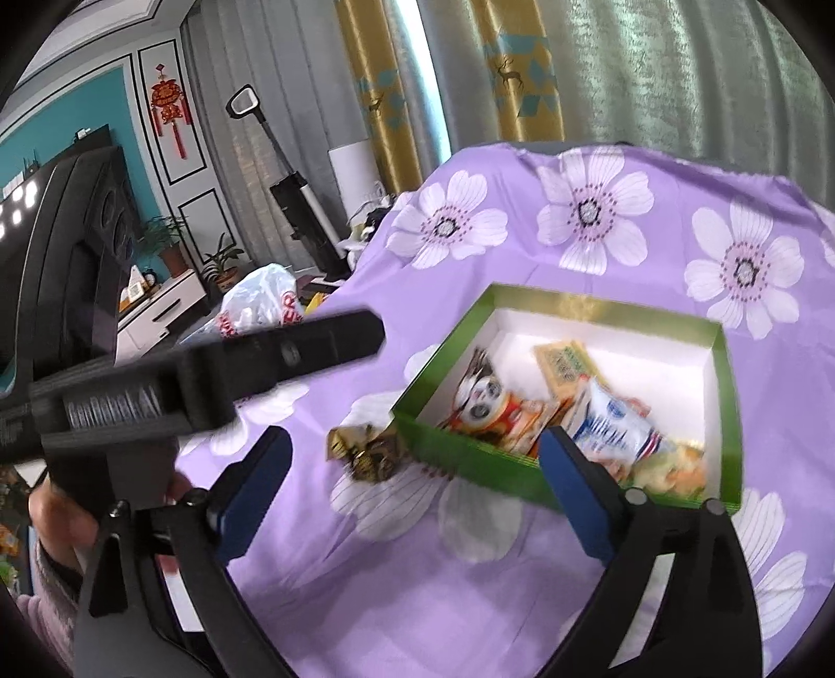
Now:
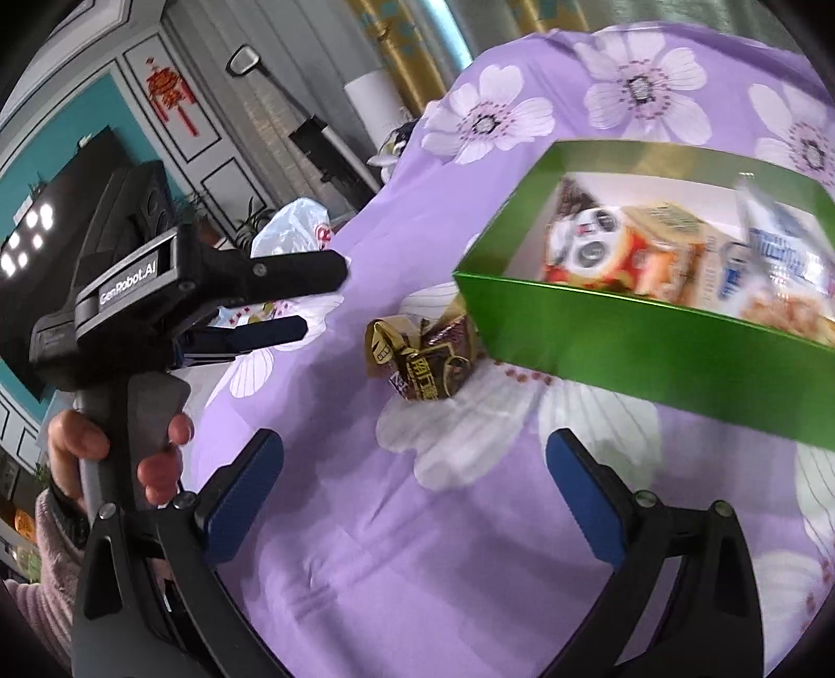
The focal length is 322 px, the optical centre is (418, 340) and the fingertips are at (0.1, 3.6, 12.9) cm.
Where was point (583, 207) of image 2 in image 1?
[482, 375]
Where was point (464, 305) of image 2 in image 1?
[395, 428]
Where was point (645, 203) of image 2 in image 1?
[556, 341]
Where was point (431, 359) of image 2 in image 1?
[372, 457]
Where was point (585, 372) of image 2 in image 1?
[474, 476]
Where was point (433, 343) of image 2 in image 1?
[374, 448]
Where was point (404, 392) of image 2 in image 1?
[353, 476]
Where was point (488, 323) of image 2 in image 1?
[410, 440]
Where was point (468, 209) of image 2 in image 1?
[417, 322]
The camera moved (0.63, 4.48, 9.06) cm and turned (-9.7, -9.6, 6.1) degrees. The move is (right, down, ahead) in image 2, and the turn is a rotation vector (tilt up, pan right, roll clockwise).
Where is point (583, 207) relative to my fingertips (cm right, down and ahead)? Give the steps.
Match in image 1: (482, 375)
Lens distortion: too large to triangulate
Estimated depth ≈ 13.3 cm
Right of the camera ≈ 8.1 cm
Down from the camera ≈ -6.5 cm
Offset = (right, down, depth) - fingertips = (8.1, -6.5, 13.3) - (0.1, 3.6, 12.9) = (8.0, -10.1, 0.4) cm
Between the fingers? no
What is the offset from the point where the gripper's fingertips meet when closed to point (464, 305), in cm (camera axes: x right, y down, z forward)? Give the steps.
Match in image 1: (395, 428)
Lens distortion: small
Corrected for the turn = (395, 428) rotated by (9.7, 9.6, -6.1) degrees = (455, 371)
Shift in y = 371 - 305 = 66 px
Pixels from centre = 371 - 340 = 31 px
Depth = (focal length × move down - pixels from centre × move ahead) / shift = (322 × 4.48 - 31 × 9.06) / 66 = (1442.56 - 280.86) / 66 = 1161.7 / 66 = 17.6 cm
Right of the camera = (x - centre x) × depth / focal length = (464 - 418) × 17.6 / 322 = 2.5 cm
Down from the camera = (y - centre y) × depth / focal length = (305 - 340) × 17.6 / 322 = -1.9 cm
Offset = (right, down, depth) - fingertips = (2.5, -1.9, 17.6) - (0.1, 3.6, 12.9) = (2.4, -5.5, 4.7) cm
Between the fingers? no
